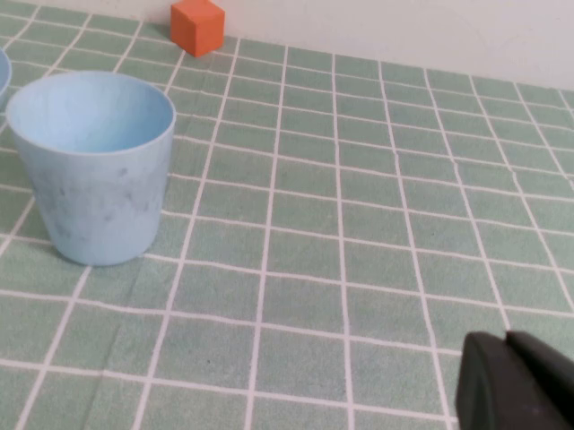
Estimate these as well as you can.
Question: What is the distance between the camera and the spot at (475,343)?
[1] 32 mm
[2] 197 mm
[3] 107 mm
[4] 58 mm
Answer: [3]

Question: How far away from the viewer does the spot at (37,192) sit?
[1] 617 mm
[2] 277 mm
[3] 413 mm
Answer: [2]

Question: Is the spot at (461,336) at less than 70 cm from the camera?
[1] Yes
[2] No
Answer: [1]

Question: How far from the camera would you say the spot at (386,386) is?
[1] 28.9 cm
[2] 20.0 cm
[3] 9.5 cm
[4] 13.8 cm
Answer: [1]

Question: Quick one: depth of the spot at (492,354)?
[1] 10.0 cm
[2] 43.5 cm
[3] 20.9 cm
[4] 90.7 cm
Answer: [1]

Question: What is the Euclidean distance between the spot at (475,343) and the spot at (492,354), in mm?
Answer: 7 mm

